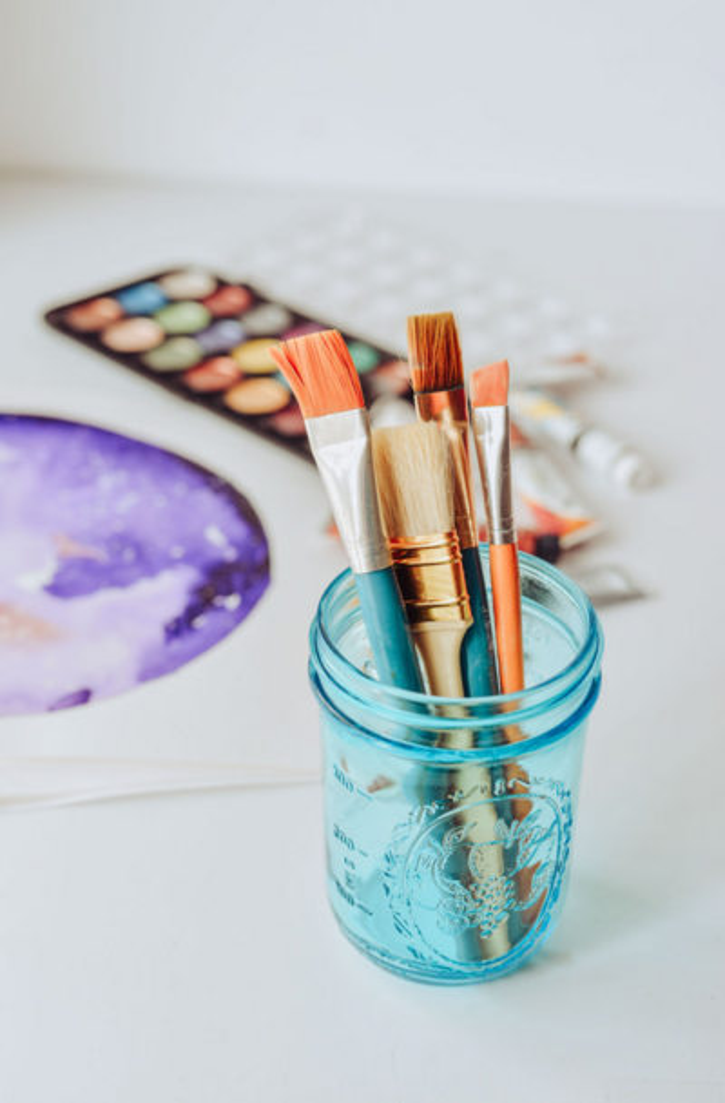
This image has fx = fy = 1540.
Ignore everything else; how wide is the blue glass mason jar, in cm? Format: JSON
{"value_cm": 7.4}
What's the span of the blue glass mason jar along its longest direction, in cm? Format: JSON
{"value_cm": 12.9}
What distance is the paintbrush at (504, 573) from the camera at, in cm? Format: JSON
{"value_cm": 43.8}
